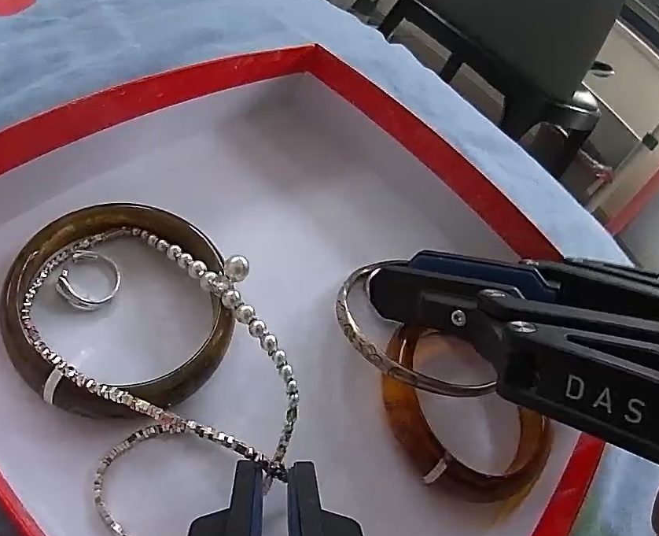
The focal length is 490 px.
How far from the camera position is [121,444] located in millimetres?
117

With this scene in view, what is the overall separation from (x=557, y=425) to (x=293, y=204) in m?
0.14

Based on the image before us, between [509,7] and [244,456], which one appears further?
[509,7]

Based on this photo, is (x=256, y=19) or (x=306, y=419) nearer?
(x=306, y=419)

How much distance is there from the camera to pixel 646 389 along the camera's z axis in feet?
0.28

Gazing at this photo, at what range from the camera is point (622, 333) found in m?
0.11

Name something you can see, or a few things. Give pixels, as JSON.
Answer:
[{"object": "dark brown bangle", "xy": [176, 382]}, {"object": "amber bangle", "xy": [467, 484]}, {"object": "thin silver bangle", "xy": [357, 334]}, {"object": "small silver ring", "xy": [90, 287]}]

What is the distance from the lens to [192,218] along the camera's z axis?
17.7 cm

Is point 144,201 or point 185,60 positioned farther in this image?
point 185,60

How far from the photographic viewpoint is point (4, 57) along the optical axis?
20.0 cm

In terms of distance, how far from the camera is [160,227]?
159mm

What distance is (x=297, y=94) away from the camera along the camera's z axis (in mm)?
233

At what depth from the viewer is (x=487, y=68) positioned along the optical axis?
0.86m

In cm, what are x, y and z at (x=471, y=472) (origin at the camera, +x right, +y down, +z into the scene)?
(4.9, 6.6, 14.6)

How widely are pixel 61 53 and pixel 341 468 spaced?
0.796 ft

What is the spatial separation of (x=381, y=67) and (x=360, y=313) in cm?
22.9

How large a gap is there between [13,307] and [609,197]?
1.56 m

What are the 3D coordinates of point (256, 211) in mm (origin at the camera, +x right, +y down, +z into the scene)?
(-29, -23, 192)
